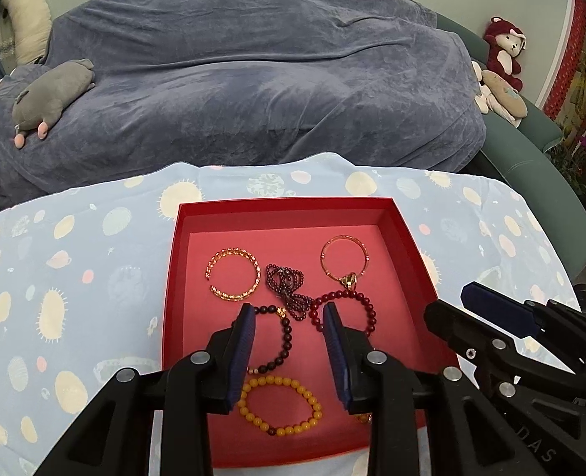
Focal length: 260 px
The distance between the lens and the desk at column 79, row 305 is 0.206 m.
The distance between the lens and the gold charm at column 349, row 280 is 0.262 m.
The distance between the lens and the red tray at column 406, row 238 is 0.259 m.
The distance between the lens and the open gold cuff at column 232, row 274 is 0.258 m.
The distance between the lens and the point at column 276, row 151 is 0.782 m.
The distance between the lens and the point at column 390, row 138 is 0.809 m.
